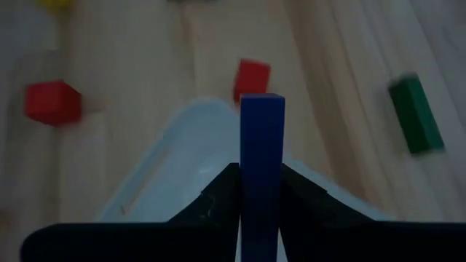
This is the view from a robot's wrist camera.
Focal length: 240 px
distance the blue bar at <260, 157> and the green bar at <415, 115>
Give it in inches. About 7.9 in, straight-line.
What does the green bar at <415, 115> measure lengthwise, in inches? I'd put the green bar at <415, 115> at 2.8 in.
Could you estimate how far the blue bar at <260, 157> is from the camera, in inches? Roughly 3.2 in from the viewpoint.
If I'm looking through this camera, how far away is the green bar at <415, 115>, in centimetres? I'd say 21.0 cm.
